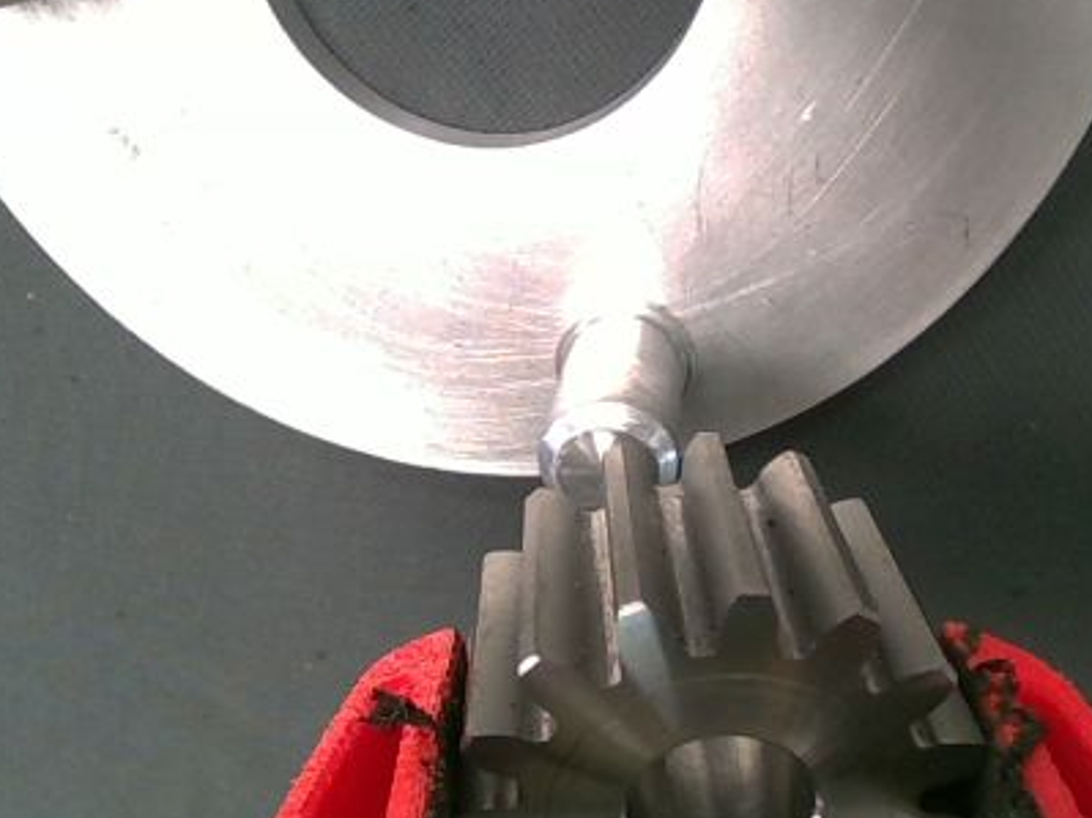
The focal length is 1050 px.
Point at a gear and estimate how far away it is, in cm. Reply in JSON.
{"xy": [721, 737], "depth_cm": 7.9}
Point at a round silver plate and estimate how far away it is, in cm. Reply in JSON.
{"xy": [879, 88], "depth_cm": 11.9}
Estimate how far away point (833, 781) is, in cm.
8.1
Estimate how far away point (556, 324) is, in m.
0.134
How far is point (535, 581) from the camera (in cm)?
8.3
